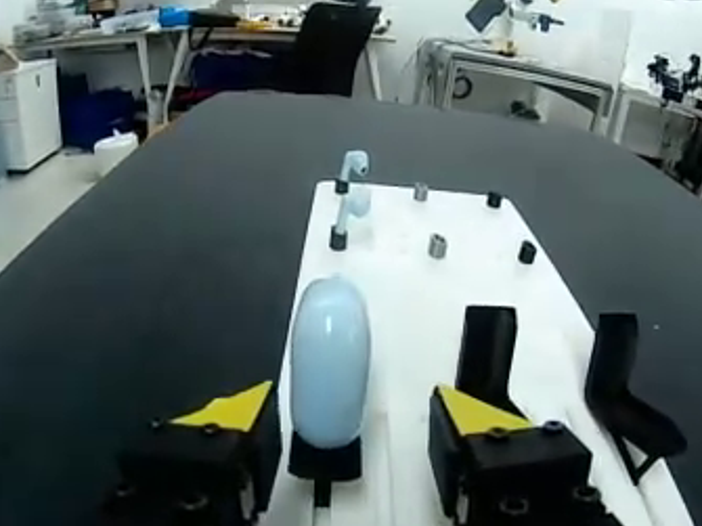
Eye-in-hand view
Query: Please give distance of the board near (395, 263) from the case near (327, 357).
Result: roughly 14.4 centimetres
